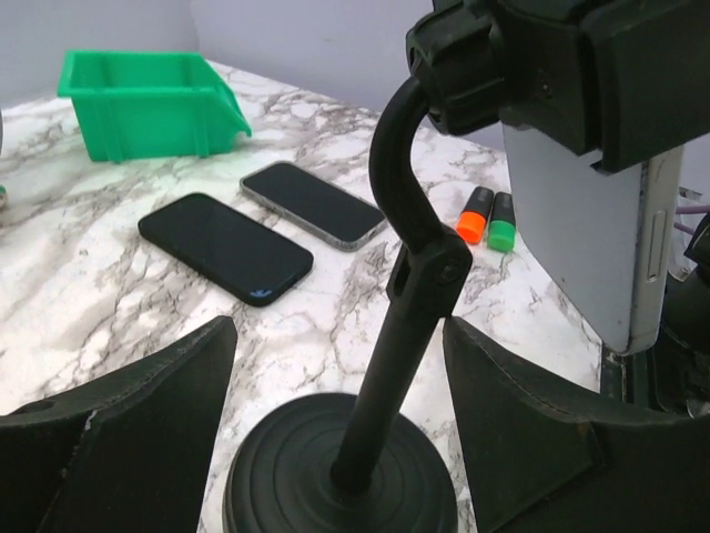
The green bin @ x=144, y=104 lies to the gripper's left.
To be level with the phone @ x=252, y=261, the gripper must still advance 16 cm.
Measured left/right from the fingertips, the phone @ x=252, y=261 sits 8 cm left.
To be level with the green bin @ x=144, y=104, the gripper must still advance 33 cm.
